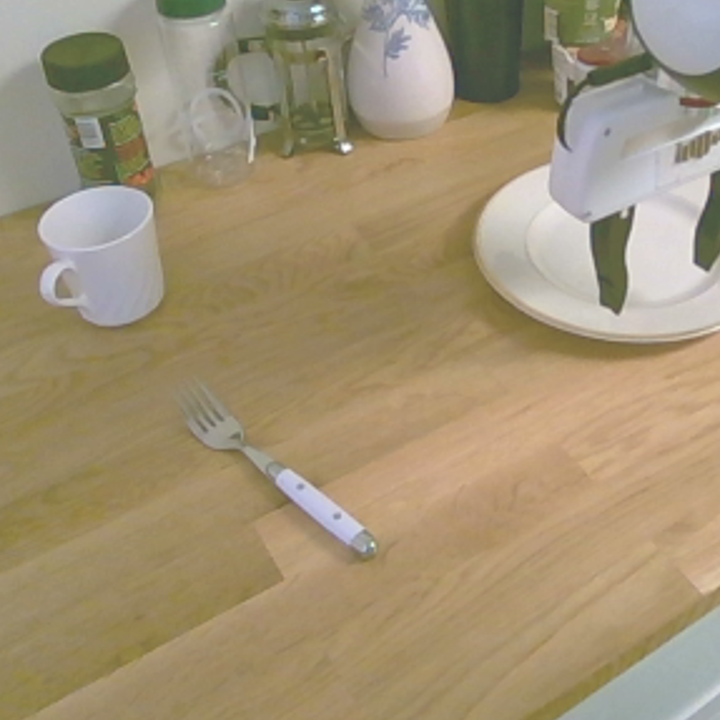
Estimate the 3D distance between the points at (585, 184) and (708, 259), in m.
0.18
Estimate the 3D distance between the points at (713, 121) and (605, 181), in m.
0.09
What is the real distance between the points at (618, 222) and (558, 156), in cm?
6.9
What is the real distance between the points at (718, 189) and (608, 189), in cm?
12.6
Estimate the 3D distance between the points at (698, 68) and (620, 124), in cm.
13.6
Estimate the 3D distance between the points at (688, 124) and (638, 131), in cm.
4.3
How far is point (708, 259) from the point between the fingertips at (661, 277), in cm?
4.1
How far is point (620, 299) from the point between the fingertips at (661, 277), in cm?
5.0
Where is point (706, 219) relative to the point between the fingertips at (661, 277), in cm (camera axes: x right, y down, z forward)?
3.3, -4.3, -0.3
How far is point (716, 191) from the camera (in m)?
0.71
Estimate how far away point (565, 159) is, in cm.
60.5
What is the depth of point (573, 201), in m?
0.61
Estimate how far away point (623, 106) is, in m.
0.59
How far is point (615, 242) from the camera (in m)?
0.66
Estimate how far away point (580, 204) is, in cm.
61.0
